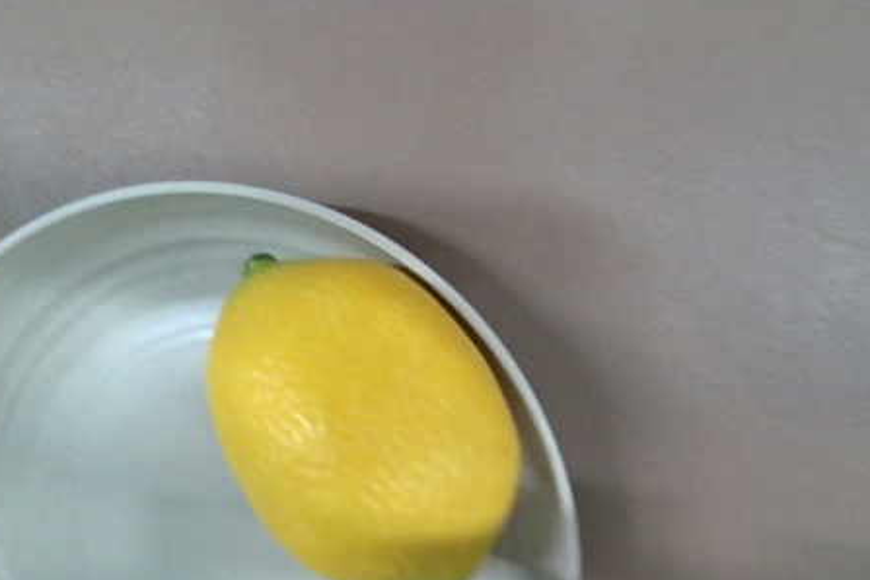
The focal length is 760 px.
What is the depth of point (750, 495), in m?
0.211
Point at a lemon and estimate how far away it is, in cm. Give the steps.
Pixel: (364, 423)
Opposite edges: (215, 421), (517, 428)
Size in the image = √((517 - 215)² + (428 - 421)²) = 302 px
Physical size ≈ 6.6 cm
Depth = focal length × physical size / size in the image = 760 × 6.6 / 302 = 16.6 cm
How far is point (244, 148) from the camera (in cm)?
21.6
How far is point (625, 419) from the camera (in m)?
0.213
